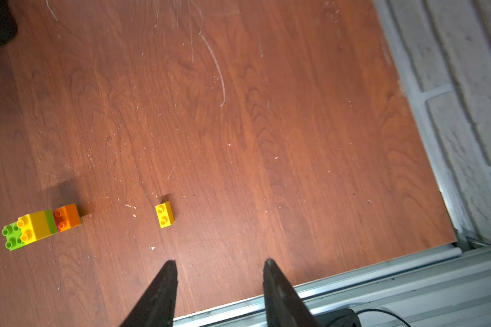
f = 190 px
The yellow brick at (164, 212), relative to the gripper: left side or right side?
left

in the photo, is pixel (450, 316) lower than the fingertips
yes

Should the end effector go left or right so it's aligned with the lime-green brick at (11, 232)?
left

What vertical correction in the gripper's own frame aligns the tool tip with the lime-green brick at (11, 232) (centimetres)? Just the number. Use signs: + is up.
-10.4

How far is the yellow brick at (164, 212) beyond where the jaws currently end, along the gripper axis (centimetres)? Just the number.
15.9

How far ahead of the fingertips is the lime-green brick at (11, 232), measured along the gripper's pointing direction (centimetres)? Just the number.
12.4

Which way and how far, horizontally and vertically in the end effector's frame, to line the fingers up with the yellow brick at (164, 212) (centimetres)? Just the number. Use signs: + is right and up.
[-8.5, -10.0]

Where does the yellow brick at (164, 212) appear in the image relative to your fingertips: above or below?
above

